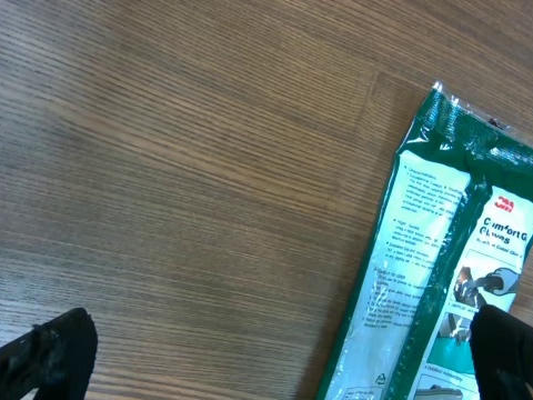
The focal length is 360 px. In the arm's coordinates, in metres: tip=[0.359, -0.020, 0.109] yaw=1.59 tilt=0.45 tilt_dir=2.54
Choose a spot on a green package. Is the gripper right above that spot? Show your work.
Green package: at (464, 206)
Where the gripper would land: (223, 239)
Offset right in the image ≈ 0.159 m
Offset up in the image ≈ 0.018 m
Image right, in the arm's axes = (cos(yaw), sin(yaw)) = (cos(1.59), sin(1.59)) = (-0.019, 1.000)
Image up, in the arm's axes = (-sin(yaw), cos(yaw)) = (-1.000, -0.019)
Move = offset right × image right + offset up × image up = 0.159 × (-0.019, 1.000) + 0.018 × (-1.000, -0.019) = (-0.021, 0.159) m
Goal = tip + move = (0.359, -0.020) + (-0.021, 0.159) = (0.338, 0.139) m
Distance to move = √((-0.021)² + 0.159²) = 0.160 m
Lined up (within 0.02 m)? 0.160 ≥ 0.02, so no
